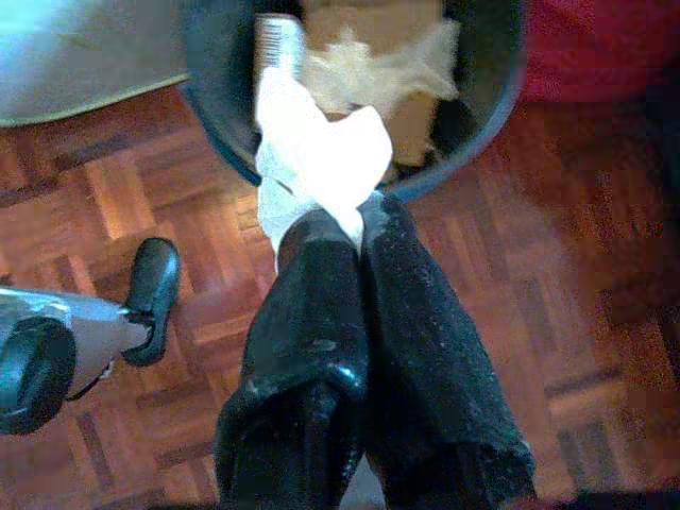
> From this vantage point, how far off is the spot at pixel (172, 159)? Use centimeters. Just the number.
65.5
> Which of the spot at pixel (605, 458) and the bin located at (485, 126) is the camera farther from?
spot at pixel (605, 458)
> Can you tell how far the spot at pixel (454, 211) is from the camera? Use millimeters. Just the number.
644
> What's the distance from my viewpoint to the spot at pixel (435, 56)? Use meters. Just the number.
0.471
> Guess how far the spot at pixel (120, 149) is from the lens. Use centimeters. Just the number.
65.9
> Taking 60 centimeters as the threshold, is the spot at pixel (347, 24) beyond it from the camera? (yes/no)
No
